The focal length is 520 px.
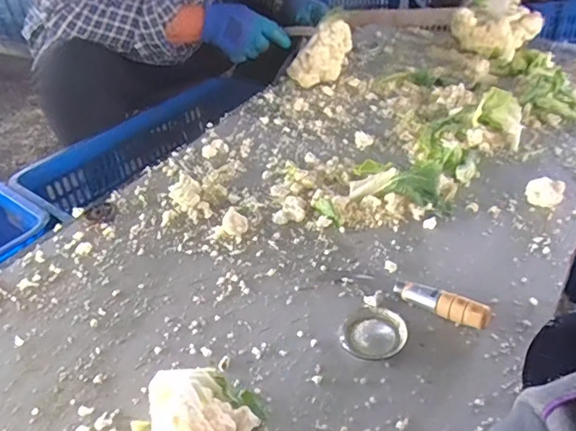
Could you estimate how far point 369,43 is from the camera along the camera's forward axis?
114.0 centimetres

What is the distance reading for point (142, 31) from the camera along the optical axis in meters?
0.919

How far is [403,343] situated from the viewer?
50.2 cm

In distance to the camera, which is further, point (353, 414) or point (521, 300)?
point (521, 300)

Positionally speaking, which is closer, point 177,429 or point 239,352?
point 177,429

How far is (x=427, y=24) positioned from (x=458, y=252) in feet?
3.177

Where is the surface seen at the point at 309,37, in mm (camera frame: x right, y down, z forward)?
(41, -337, 988)

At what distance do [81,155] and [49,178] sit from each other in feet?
0.254

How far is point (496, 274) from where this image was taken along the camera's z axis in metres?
0.575

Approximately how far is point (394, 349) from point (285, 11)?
0.796 m

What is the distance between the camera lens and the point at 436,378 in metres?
0.473

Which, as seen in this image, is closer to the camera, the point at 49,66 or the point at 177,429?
the point at 177,429

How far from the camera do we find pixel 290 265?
611 millimetres

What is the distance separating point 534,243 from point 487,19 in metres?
0.630

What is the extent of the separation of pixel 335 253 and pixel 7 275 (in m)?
0.399

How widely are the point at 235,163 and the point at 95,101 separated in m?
0.383

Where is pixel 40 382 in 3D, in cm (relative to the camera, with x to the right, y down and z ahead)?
(-24.1, 16.2, 50.6)

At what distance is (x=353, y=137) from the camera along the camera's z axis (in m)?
0.835

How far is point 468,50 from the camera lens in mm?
1057

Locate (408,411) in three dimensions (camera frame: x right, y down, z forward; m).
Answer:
(0.104, 0.169, 0.448)

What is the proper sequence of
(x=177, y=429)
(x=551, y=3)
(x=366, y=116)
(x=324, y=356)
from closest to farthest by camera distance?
1. (x=177, y=429)
2. (x=324, y=356)
3. (x=366, y=116)
4. (x=551, y=3)

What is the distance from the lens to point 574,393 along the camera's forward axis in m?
0.245

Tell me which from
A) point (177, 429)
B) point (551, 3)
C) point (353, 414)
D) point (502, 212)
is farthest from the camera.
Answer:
point (551, 3)
